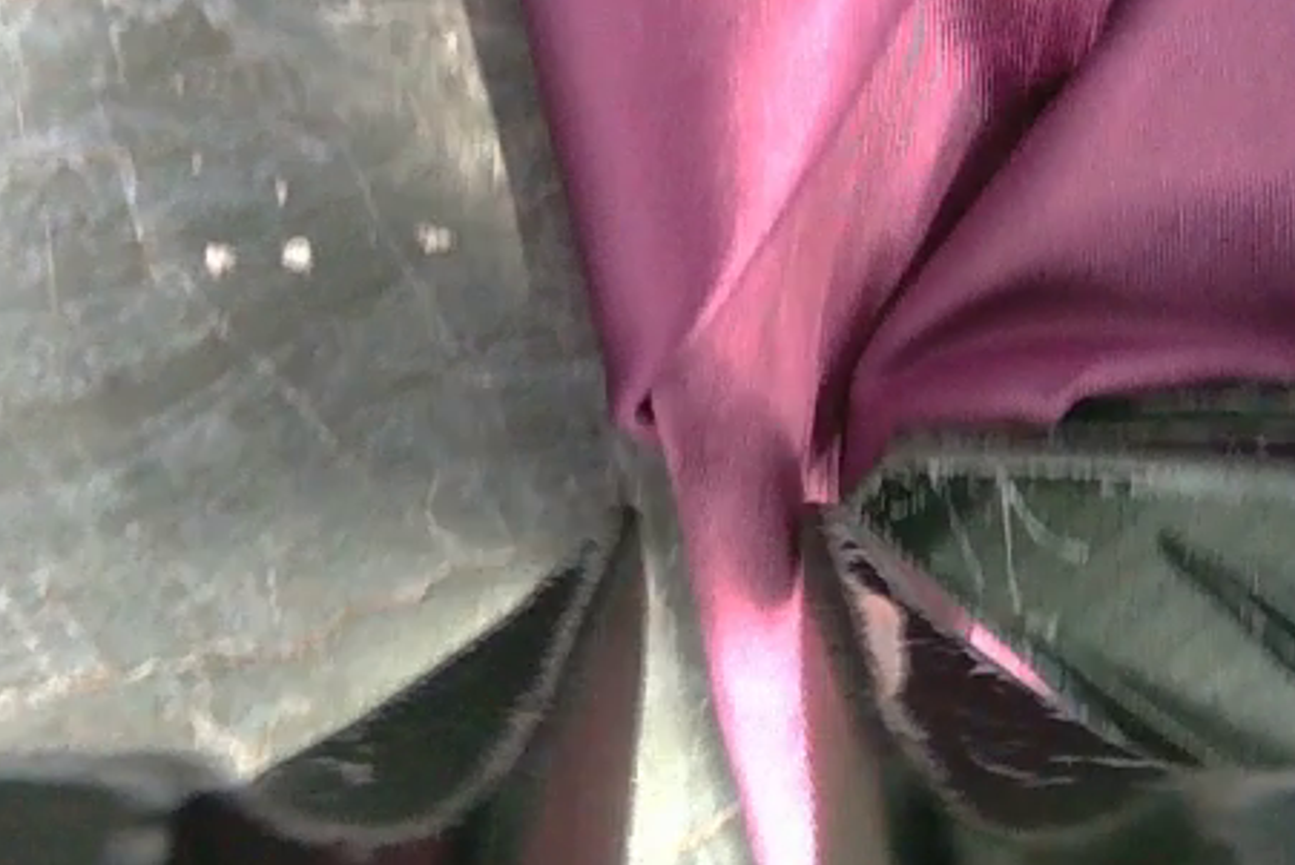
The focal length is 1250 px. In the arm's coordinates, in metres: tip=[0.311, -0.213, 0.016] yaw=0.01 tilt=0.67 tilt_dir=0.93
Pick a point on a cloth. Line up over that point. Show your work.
Cloth: at (1029, 96)
Going straight down, the gripper lands at: (715, 535)
Offset right in the picture ≈ 0.043 m
Offset up in the picture ≈ 0.050 m
Picture right, in the arm's axes = (cos(yaw), sin(yaw)) = (cos(0.01), sin(0.01)) = (1.000, 0.010)
Picture up, in the arm's axes = (-sin(yaw), cos(yaw)) = (-0.010, 1.000)
Move = offset right × picture right + offset up × picture up = 0.043 × (1.000, 0.010) + 0.050 × (-0.010, 1.000) = (0.042, 0.050) m
Target = tip + move = (0.311, -0.213) + (0.042, 0.050) = (0.353, -0.163) m
Length of the move = √(0.042² + 0.050²) = 0.065 m
Lined up already (within 0.02 m)? 0.065 ≥ 0.02, so no
